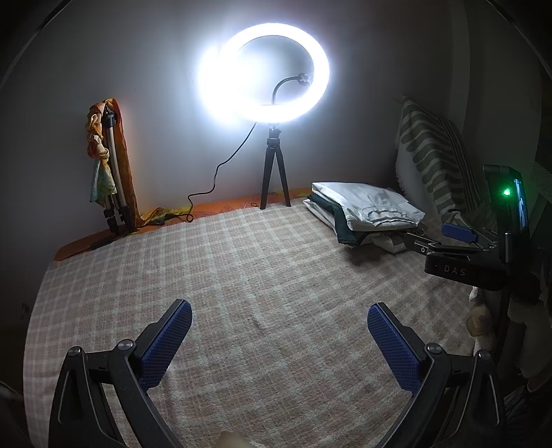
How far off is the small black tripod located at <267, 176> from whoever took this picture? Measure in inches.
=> It's 20.2 in away.
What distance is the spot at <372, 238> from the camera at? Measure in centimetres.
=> Looks like 41.8 cm.
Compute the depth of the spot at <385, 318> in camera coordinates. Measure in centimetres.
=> 8.6 cm from the camera.
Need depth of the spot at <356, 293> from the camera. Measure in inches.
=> About 13.2 in.
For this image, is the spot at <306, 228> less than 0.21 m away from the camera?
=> No
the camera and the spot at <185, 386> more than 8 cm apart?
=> Yes
